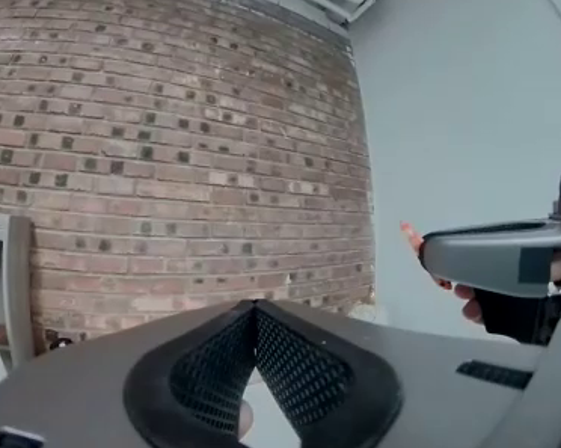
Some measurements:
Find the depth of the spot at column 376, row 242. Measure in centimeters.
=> Roughly 116.0 centimeters.
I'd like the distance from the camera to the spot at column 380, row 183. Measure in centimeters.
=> Roughly 113.4 centimeters.
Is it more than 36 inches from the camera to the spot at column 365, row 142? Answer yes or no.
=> Yes.
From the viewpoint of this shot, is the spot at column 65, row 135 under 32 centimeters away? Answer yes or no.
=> No.
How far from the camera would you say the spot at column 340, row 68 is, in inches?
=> Roughly 43.6 inches.
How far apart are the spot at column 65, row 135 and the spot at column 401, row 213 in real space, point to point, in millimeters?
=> Roughly 1367 millimeters.
